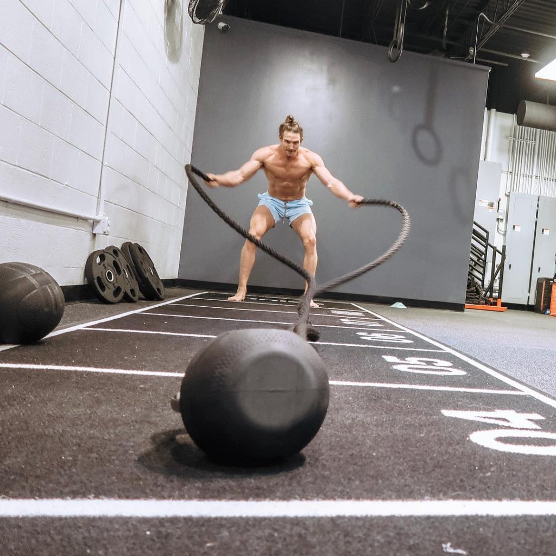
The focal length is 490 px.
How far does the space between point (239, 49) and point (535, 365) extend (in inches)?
211

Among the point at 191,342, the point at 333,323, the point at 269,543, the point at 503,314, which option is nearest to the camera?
the point at 269,543

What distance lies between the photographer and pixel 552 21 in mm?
7898

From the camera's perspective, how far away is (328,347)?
2449 millimetres

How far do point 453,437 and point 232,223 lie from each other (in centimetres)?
120

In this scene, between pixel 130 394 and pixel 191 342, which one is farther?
pixel 191 342

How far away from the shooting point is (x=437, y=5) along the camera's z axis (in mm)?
7707

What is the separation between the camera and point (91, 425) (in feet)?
3.51

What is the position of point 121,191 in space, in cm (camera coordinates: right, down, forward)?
(-124, -68, 392)

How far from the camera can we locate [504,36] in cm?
870

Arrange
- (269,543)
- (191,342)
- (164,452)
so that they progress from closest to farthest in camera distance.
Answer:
(269,543) < (164,452) < (191,342)

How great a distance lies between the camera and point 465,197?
6.68 metres

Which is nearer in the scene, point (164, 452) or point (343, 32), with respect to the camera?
point (164, 452)

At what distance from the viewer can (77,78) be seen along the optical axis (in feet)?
9.80

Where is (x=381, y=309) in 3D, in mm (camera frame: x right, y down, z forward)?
(1194, 360, 5699)

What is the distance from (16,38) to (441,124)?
18.4ft

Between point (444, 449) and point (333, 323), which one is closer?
point (444, 449)

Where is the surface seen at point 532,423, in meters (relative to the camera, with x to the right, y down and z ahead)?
(0.70, 0.40, 1.35)

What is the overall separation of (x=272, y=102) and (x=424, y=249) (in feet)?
9.06

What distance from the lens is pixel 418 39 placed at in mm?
8883

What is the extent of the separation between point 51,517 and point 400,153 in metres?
6.49

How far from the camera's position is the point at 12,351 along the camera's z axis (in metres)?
1.74

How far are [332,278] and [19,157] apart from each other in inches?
174
